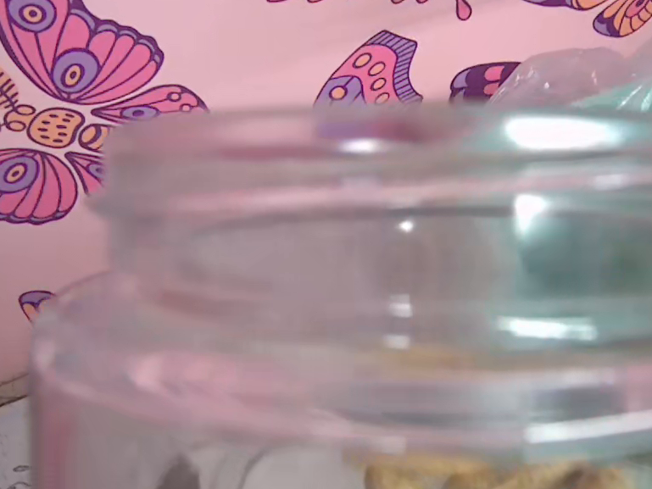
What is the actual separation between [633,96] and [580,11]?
292 mm

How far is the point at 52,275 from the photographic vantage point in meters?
0.540

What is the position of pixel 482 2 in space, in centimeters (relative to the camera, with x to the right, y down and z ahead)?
(14.0, -20.4, 48.3)

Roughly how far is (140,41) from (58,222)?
161 millimetres

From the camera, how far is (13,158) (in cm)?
46.7

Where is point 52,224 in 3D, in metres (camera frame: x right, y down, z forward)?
(-0.211, -0.018, 0.510)

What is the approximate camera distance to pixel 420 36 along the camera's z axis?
488 mm

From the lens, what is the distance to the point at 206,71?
46.2 centimetres

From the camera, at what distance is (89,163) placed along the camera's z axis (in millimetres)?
484

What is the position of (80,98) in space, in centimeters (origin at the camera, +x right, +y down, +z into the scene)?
(-17.2, -10.1, 45.1)

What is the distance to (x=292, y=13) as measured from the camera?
449 mm

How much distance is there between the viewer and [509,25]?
504 mm

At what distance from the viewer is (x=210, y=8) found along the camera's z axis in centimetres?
43.2

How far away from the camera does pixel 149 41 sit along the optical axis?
437mm
